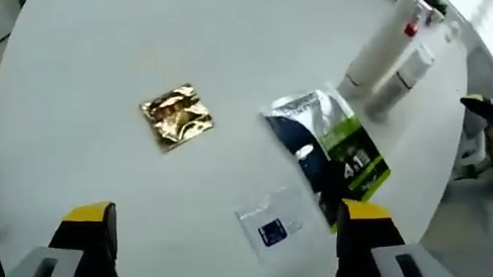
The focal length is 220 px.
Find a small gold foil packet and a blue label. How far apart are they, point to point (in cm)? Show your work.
Small gold foil packet: pixel (176, 116), depth ≈ 22.3 cm
Blue label: pixel (272, 220), depth ≈ 17.8 cm
Difference in the image plane ≈ 13.5 cm
Depth difference = 22.3 - 17.8 = 4.5 cm
Straight-line distance = √(difference in the image plane² + depth difference²) = √(13.5² + 4.5²) = 14.2 cm
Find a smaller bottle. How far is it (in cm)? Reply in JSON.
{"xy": [402, 77], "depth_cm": 17.7}
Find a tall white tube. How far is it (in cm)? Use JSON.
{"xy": [382, 41], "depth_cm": 17.2}
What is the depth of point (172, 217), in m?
0.172
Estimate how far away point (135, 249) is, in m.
0.152
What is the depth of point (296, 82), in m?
0.263
